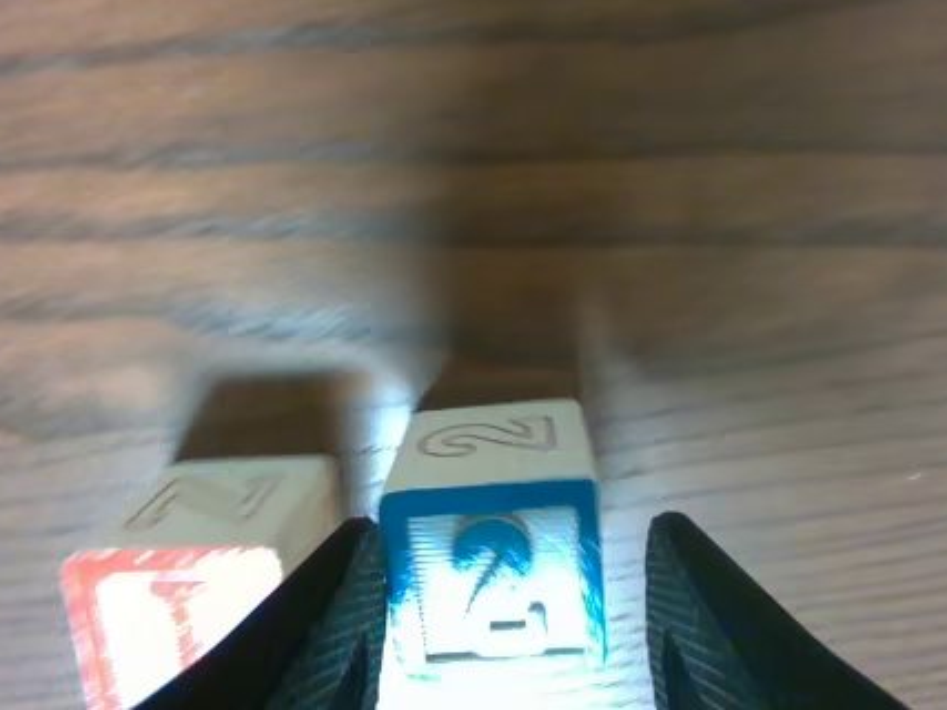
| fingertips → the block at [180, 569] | 4 cm |
